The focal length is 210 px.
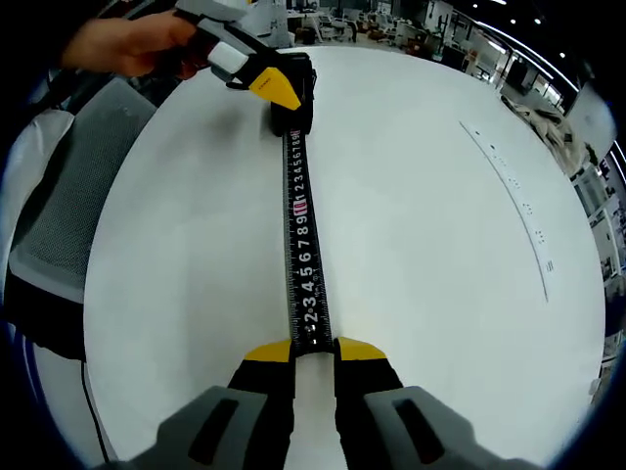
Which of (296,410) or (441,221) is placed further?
(441,221)

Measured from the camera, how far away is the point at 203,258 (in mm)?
150

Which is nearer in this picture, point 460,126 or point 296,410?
point 296,410

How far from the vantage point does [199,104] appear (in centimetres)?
26.3

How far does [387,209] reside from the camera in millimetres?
167

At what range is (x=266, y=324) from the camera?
131 millimetres

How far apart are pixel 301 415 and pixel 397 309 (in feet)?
0.335

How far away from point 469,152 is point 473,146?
0.027 m

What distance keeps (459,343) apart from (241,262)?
0.183 m

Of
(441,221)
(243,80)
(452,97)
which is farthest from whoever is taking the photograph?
(452,97)

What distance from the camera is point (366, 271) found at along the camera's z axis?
0.479 ft

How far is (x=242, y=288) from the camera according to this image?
14.1 cm

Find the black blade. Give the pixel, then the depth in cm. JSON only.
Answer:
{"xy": [301, 257], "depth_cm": 13.7}

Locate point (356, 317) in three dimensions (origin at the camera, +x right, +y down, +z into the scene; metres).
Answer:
(0.027, 0.052, 0.133)

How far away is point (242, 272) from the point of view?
14.6cm

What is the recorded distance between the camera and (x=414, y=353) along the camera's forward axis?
0.120m

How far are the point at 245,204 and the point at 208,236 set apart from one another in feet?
0.138

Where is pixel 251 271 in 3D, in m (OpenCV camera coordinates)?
(-0.048, 0.022, 0.146)
